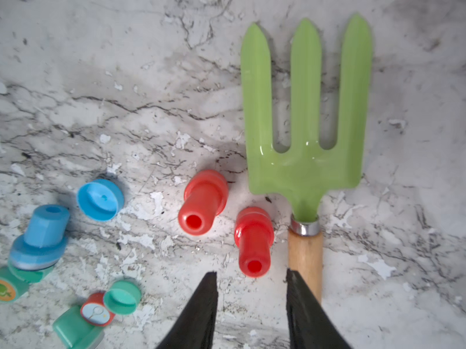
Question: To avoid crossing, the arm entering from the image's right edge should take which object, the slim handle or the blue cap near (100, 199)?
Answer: The slim handle

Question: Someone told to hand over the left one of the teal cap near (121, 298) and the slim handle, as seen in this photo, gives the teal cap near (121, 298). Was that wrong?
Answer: No

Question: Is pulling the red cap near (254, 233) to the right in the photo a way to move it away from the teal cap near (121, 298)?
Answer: Yes

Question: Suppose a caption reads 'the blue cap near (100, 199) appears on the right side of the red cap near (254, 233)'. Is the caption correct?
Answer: No

